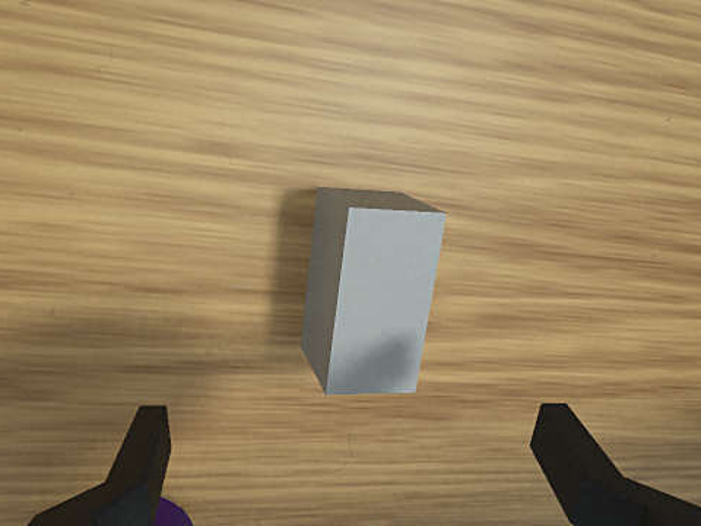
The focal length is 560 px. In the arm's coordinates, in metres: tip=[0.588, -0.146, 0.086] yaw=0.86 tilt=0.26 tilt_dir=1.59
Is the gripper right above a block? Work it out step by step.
Block: pixel (370, 290)
Where the gripper would land: (290, 312)
Offset right in the image ≈ 0.017 m
Offset up in the image ≈ 0.021 m
Image right, in the arm's axes = (cos(yaw), sin(yaw)) = (cos(0.86), sin(0.86)) = (0.652, 0.758)
Image up, in the arm's axes = (-sin(yaw), cos(yaw)) = (-0.758, 0.652)
Move = offset right · image right + offset up · image up = 0.017 · (0.652, 0.758) + 0.021 · (-0.758, 0.652) = (-0.005, 0.027) m
Goal = tip + move = (0.588, -0.146) + (-0.005, 0.027) = (0.583, -0.119) m
Distance to move = √((-0.005)² + 0.027²) = 0.027 m
Lined up (within 0.02 m)? 0.027 ≥ 0.02, so no
